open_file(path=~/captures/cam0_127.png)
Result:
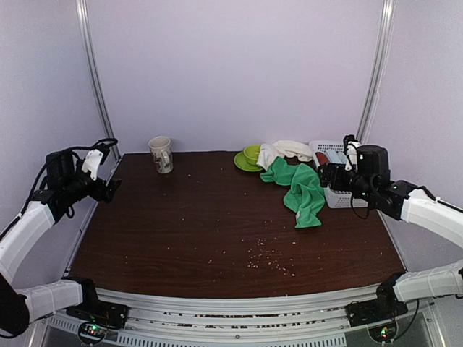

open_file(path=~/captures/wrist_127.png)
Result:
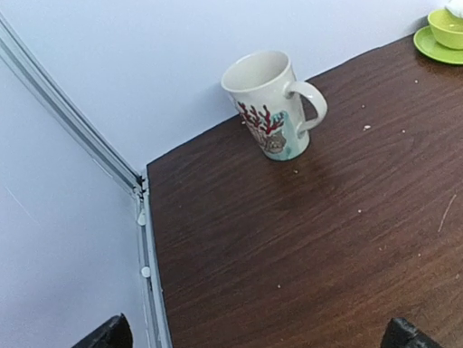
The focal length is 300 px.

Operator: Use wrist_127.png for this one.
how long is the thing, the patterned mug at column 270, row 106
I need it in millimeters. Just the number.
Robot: 154
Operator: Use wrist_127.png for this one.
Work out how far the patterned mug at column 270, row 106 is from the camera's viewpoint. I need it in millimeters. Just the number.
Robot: 356
